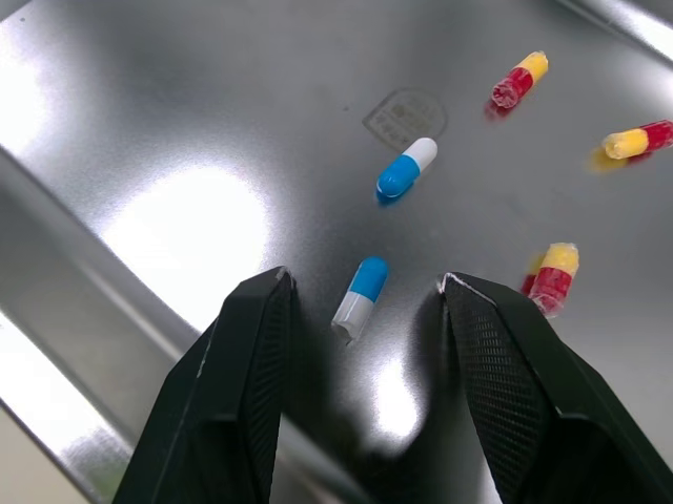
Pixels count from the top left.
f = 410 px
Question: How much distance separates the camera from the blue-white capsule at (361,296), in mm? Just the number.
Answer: 101

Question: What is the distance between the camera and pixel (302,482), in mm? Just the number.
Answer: 88

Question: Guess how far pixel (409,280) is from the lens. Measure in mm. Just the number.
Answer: 105

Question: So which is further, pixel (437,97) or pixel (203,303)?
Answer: pixel (437,97)

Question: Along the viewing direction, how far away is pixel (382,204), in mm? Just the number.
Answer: 112

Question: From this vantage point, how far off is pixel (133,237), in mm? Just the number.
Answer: 105

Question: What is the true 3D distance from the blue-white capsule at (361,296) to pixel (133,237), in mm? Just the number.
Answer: 60

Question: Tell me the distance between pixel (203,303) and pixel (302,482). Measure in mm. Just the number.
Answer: 47

